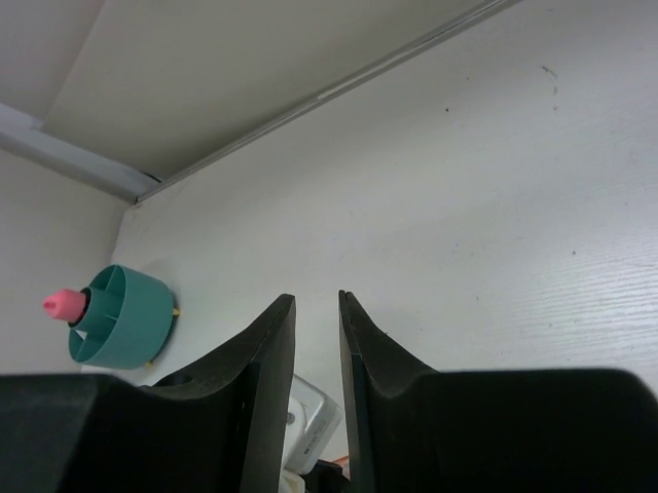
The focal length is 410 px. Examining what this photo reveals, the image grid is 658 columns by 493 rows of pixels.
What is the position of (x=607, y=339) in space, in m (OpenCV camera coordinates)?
(0.205, 0.067, 0.299)

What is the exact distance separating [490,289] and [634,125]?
7.28 inches

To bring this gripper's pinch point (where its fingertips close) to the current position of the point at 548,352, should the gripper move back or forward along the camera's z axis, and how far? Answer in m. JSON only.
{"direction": "forward", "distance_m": 0.169}

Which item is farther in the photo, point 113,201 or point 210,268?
point 113,201

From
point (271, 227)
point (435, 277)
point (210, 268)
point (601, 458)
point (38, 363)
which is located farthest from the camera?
point (38, 363)

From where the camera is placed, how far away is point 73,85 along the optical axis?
0.662 metres

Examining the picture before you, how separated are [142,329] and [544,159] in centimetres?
53.3

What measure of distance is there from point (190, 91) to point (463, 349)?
582 mm

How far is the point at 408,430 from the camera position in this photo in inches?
1.84

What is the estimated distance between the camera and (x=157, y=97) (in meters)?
0.682

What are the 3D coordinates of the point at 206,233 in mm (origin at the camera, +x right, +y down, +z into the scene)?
(-205, -26, 668)

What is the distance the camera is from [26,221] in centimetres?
75.6

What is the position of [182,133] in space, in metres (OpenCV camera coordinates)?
(-0.288, -0.226, 0.785)

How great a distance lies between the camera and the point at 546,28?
0.435 m

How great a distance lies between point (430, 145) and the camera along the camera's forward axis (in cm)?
46.6

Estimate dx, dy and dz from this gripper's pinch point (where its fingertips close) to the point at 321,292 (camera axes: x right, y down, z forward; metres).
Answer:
(-0.006, 0.031, 0.329)

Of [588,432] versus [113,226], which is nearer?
[588,432]

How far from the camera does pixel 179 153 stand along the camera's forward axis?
857 mm

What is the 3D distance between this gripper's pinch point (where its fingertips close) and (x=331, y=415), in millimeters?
98

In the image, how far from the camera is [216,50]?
1.900ft

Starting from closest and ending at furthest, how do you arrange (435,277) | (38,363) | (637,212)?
(637,212)
(435,277)
(38,363)

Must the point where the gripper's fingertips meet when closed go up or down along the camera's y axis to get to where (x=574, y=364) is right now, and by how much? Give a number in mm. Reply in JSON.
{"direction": "down", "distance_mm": 68}

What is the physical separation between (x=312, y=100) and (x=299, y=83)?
0.103ft

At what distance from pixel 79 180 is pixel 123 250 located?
19.0 cm

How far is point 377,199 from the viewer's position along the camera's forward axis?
480 mm

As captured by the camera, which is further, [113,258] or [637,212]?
[113,258]

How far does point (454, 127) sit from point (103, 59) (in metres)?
0.521
